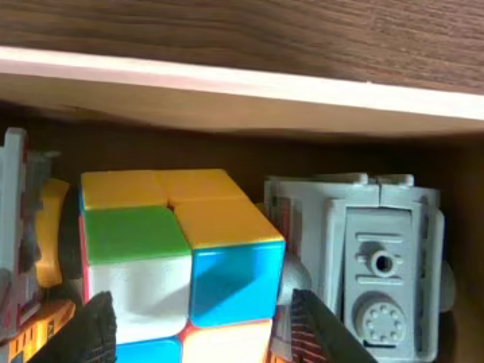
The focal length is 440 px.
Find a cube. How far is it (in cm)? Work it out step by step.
Position in the image: (132, 240)
Edge pixels: (133, 209), (142, 339)
Size in pixels = √((142 - 133)² + (339 - 209)²) = 130 px
Actual size ≈ 3.6 cm
Depth = focal length · actual size / size in pixels = 440 · 3.6 / 130 = 12.2 cm
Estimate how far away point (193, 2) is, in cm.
18.8
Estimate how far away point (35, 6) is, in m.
0.19
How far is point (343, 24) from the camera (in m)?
0.19
